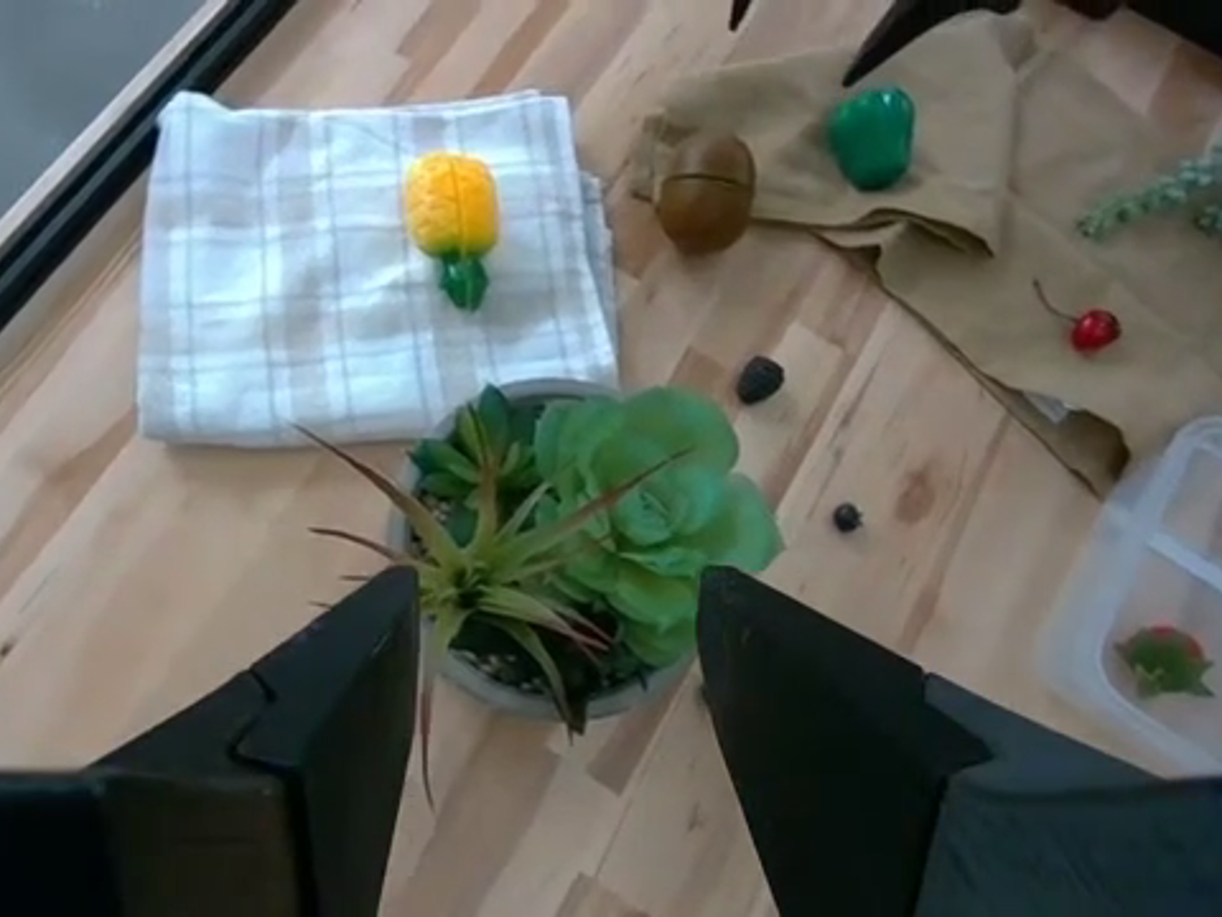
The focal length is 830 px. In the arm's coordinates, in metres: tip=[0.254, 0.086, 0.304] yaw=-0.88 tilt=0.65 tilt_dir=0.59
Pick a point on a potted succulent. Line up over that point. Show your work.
Potted succulent: at (571, 497)
Going straight down, the gripper lands at: (490, 677)
Error right in the image ≈ 0.026 m
Error up in the image ≈ 0.059 m
Image right, in the arm's axes = (cos(yaw), sin(yaw)) = (cos(-0.88), sin(-0.88)) = (0.637, -0.771)
Image up, in the arm's axes = (-sin(yaw), cos(yaw)) = (0.771, 0.637)
Move = error right × image right + error up × image up = 0.026 × (0.637, -0.771) + 0.059 × (0.771, 0.637) = (0.062, 0.018) m
New position = tip + move = (0.254, 0.086) + (0.062, 0.018) = (0.316, 0.104) m
Distance to move = √(0.062² + 0.018²) = 0.065 m
Lined up before the move (within 0.02 m)? 0.065 ≥ 0.02, so no
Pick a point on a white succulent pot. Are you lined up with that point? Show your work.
White succulent pot: at (540, 390)
Going straight down, the gripper lands at: (490, 677)
Error right in the image ≈ 0.019 m
Error up in the image ≈ 0.110 m
Image right, in the arm's axes = (cos(yaw), sin(yaw)) = (cos(-0.88), sin(-0.88)) = (0.637, -0.771)
Image up, in the arm's axes = (-sin(yaw), cos(yaw)) = (0.771, 0.637)
Move = error right × image right + error up × image up = 0.019 × (0.637, -0.771) + 0.110 × (0.771, 0.637) = (0.097, 0.055) m
New position = tip + move = (0.254, 0.086) + (0.097, 0.055) = (0.351, 0.141) m
Distance to move = √(0.097² + 0.055²) = 0.112 m
Lined up (within 0.02 m)? 0.112 ≥ 0.02, so no
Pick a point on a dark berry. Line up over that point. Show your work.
Dark berry: at (762, 373)
Going straight down, the gripper lands at: (490, 677)
Error right in the image ≈ 0.154 m
Error up in the image ≈ 0.166 m
Image right, in the arm's axes = (cos(yaw), sin(yaw)) = (cos(-0.88), sin(-0.88)) = (0.637, -0.771)
Image up, in the arm's axes = (-sin(yaw), cos(yaw)) = (0.771, 0.637)
Move = error right × image right + error up × image up = 0.154 × (0.637, -0.771) + 0.166 × (0.771, 0.637) = (0.226, -0.013) m
New position = tip + move = (0.254, 0.086) + (0.226, -0.013) = (0.480, 0.073) m
Distance to move = √(0.226² + (-0.013)²) = 0.226 m
Lined up before the move (within 0.02 m)? 0.226 ≥ 0.02, so no
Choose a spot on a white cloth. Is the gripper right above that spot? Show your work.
White cloth: at (304, 332)
Going straight down, the gripper lands at: (490, 677)
Error right in the image ≈ -0.093 m
Error up in the image ≈ 0.181 m
Image right, in the arm's axes = (cos(yaw), sin(yaw)) = (cos(-0.88), sin(-0.88)) = (0.637, -0.771)
Image up, in the arm's axes = (-sin(yaw), cos(yaw)) = (0.771, 0.637)
Move = error right × image right + error up × image up = -0.093 × (0.637, -0.771) + 0.181 × (0.771, 0.637) = (0.080, 0.187) m
New position = tip + move = (0.254, 0.086) + (0.080, 0.187) = (0.334, 0.273) m
Distance to move = √(0.080² + 0.187²) = 0.203 m
Lined up (within 0.02 m)? 0.203 ≥ 0.02, so no
